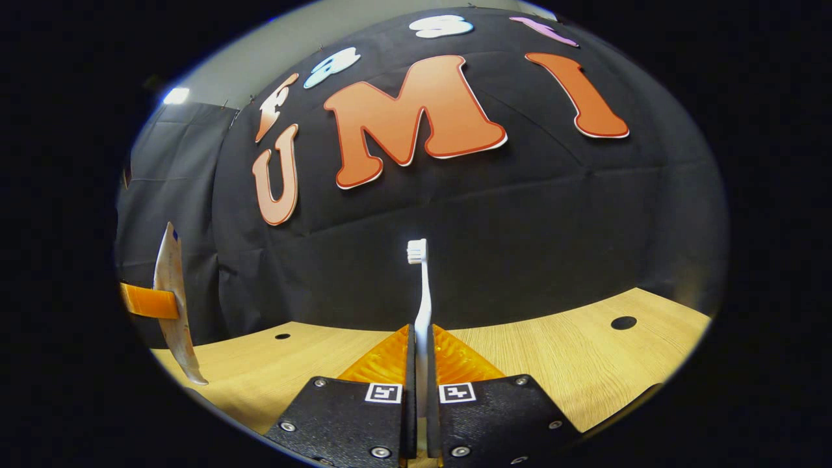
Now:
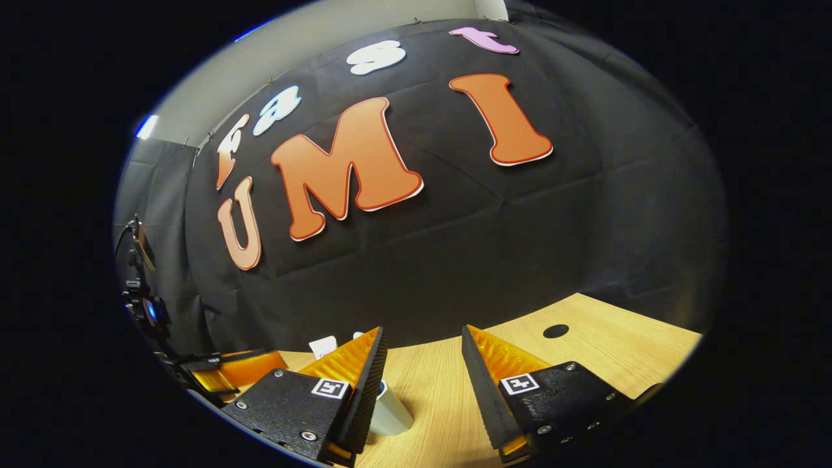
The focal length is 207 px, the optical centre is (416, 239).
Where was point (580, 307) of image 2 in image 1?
[643, 301]
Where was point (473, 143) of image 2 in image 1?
[555, 110]
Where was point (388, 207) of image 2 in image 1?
[463, 156]
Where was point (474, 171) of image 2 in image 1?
[559, 136]
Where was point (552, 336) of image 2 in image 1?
[621, 327]
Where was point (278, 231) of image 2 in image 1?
[321, 180]
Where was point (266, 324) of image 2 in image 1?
[286, 289]
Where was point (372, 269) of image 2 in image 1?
[433, 229]
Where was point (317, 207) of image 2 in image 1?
[375, 151]
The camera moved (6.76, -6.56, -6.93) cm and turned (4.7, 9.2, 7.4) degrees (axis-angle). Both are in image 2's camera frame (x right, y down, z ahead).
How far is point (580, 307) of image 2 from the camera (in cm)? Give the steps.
Match in image 1: (643, 301)
Lens distortion: too large to triangulate
Depth ≈ 32.4 cm
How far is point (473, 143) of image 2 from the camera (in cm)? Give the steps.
Match in image 1: (555, 110)
Lens distortion: too large to triangulate
Depth ≈ 37.8 cm
